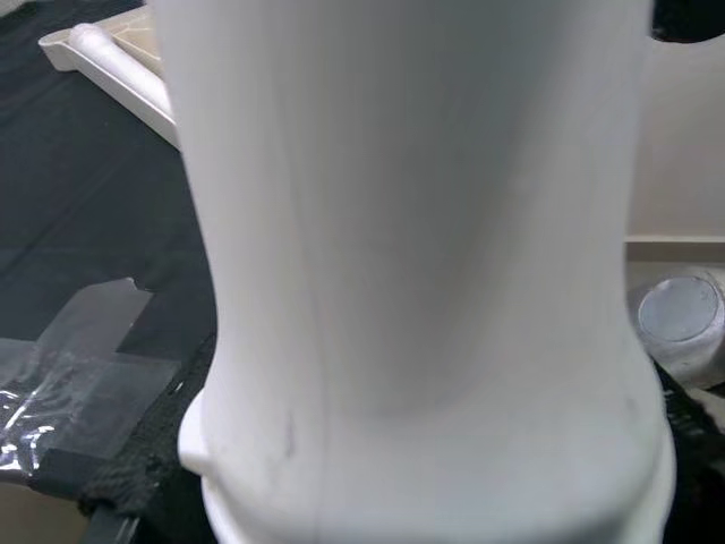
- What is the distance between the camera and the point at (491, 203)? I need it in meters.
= 0.049
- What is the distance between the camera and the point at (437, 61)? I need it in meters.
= 0.043
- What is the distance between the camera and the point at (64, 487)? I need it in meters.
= 0.222
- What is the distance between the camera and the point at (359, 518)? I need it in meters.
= 0.060
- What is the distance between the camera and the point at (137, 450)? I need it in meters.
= 0.066
